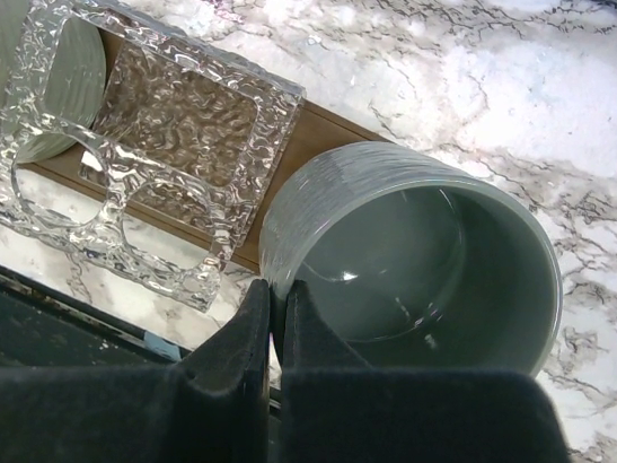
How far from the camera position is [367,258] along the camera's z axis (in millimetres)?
196

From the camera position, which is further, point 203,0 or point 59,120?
point 203,0

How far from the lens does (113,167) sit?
167 millimetres

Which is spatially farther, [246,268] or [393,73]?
[246,268]

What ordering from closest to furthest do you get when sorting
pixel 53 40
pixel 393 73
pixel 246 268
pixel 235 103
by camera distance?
pixel 53 40 → pixel 235 103 → pixel 393 73 → pixel 246 268

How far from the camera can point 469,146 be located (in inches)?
10.67

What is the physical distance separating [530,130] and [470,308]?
14.7 centimetres

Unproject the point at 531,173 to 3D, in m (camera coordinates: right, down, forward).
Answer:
(0.139, -0.036, 0.275)

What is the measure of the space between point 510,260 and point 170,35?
0.474ft

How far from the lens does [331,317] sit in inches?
7.56

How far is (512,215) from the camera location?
0.134m

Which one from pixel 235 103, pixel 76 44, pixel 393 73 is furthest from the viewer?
pixel 393 73

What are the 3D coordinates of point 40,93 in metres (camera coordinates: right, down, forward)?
(-0.098, -0.051, 0.160)

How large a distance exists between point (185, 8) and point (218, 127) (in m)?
0.077

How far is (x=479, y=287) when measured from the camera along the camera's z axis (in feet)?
0.577

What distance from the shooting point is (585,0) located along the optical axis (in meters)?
0.252

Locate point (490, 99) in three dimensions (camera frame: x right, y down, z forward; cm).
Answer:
(10.9, -7.9, 26.5)

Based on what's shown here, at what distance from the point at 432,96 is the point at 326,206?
166 mm

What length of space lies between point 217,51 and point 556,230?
0.781 ft

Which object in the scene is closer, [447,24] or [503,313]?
[503,313]

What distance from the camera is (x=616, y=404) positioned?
313 mm

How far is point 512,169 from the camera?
274 mm

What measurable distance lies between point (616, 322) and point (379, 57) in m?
0.237
